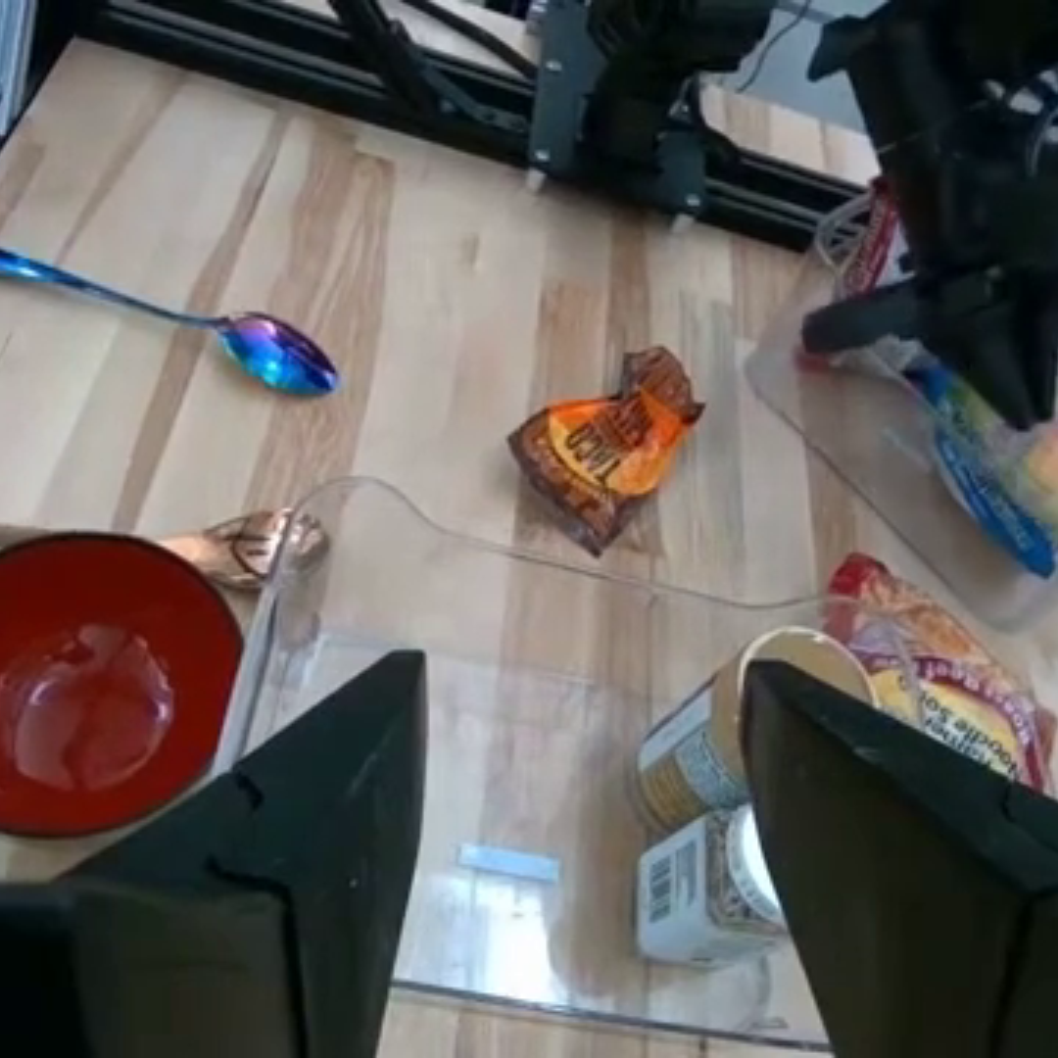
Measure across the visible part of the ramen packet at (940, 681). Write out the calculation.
True span ≈ 14.2 cm
Edges: (829, 579), (1050, 782)
Span in pixels = sqrt((1050 - 829)^2 + (782 - 579)^2) = 300 px
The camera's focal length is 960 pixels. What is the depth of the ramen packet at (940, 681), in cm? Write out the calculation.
Distance = focal length * true span / span in pixels = 960 * 14.2 / 300 = 45.4 cm
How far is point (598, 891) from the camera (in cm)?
41.0
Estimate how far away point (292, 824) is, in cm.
6.6
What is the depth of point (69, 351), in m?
0.48
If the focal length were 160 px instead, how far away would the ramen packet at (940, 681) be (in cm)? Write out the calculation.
Distance = focal length * true span / span in pixels = 160 * 14.2 / 300 = 7.6 cm
